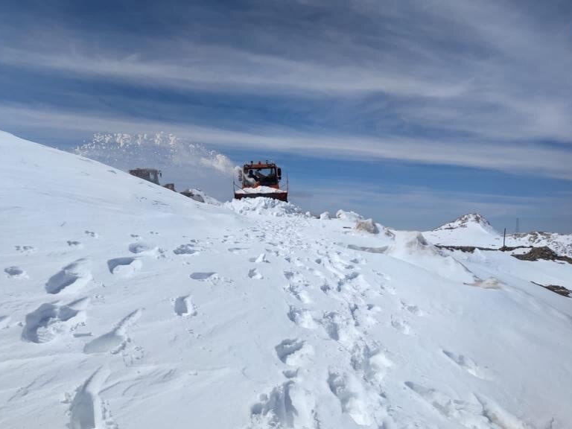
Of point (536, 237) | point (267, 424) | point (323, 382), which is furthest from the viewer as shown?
point (536, 237)

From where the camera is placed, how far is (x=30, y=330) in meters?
2.45

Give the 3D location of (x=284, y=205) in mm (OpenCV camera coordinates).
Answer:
(-106, -440, 16692)

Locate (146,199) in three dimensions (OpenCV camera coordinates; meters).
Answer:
(-3.14, -0.34, 7.46)

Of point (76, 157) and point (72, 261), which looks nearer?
point (72, 261)

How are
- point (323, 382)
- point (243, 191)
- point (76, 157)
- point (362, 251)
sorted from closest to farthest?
1. point (323, 382)
2. point (362, 251)
3. point (76, 157)
4. point (243, 191)

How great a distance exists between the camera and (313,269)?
5.34m

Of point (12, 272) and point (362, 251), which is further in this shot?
point (362, 251)

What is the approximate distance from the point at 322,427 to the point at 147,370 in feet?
4.19

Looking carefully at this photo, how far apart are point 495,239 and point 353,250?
1963 cm

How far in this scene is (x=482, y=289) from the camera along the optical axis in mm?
5092

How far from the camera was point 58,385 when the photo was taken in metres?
2.07

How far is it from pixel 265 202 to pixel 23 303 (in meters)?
13.6

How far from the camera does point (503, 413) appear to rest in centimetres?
299

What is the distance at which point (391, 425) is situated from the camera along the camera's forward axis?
254cm

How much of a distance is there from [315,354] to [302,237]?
5304mm

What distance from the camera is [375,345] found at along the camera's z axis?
11.5 ft

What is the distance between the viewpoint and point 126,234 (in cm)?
472

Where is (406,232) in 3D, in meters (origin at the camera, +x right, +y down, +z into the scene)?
(2.54, 0.39, 7.64)

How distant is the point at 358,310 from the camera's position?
421 cm

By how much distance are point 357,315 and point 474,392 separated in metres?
1.29

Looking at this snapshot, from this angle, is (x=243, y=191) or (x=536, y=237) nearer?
(x=243, y=191)

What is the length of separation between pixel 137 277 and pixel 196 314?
2.89ft
